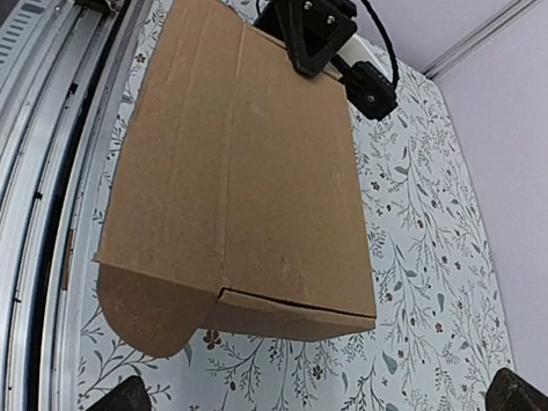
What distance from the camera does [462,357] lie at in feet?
1.739

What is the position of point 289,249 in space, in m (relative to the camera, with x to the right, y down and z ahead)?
(0.007, 0.020, 0.179)

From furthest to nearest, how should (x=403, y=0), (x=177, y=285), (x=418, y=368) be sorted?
(x=403, y=0), (x=418, y=368), (x=177, y=285)

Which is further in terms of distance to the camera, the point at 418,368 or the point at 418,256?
the point at 418,256

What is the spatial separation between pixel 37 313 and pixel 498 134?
2.824ft

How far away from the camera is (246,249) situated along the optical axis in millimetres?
164

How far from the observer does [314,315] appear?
0.567 ft

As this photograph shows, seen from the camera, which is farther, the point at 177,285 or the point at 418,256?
the point at 418,256

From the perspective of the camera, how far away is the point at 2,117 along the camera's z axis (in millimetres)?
317

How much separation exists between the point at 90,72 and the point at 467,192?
717 millimetres

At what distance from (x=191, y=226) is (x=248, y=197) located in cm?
3.4

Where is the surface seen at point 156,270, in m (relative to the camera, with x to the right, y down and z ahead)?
(-0.041, 0.023, 0.133)

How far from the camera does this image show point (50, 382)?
26.1cm

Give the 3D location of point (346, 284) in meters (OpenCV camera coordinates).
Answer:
(0.036, 0.040, 0.193)

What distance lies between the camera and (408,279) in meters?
0.535

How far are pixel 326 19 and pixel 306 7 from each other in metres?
0.018

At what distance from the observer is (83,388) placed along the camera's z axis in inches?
10.73

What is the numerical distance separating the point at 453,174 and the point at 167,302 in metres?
0.746

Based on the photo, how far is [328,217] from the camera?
0.206m

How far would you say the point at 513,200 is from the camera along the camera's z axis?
2.269ft

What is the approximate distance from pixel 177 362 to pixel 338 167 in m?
0.225

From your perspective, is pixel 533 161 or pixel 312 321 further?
pixel 533 161

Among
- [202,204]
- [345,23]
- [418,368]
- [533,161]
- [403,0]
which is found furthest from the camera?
[403,0]
